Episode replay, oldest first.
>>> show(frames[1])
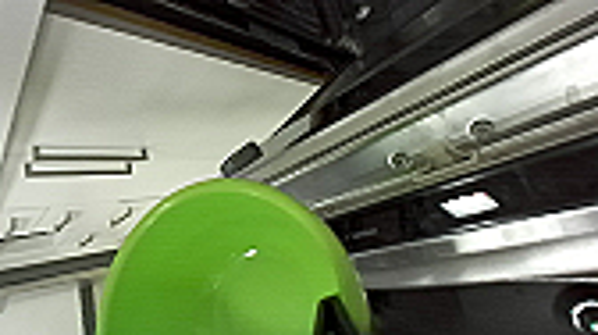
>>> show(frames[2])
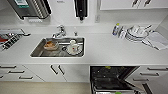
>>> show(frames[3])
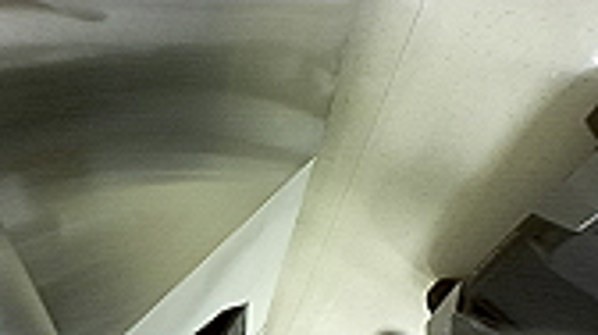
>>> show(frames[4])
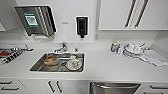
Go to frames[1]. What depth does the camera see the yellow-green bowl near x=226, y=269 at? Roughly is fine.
I'd say 19 cm.
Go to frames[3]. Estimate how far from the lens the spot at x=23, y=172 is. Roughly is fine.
It's 16 cm away.
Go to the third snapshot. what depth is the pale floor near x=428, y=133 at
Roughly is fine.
Somewhere near 78 cm.
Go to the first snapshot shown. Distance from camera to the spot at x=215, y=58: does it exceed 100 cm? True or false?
False.
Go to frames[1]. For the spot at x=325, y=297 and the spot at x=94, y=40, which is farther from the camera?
That would be the spot at x=94, y=40.
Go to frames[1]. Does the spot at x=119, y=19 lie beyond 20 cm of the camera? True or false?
True.
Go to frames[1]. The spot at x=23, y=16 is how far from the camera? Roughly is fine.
That's 32 cm.
